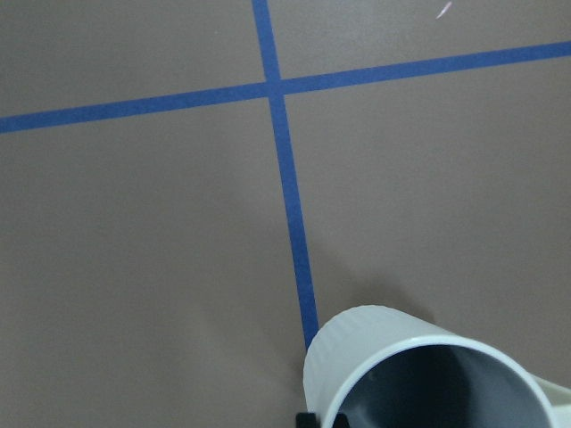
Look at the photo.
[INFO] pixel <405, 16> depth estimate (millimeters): 269
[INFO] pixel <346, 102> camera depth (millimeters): 265
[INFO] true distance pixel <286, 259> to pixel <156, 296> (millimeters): 83
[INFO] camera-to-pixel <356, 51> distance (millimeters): 267
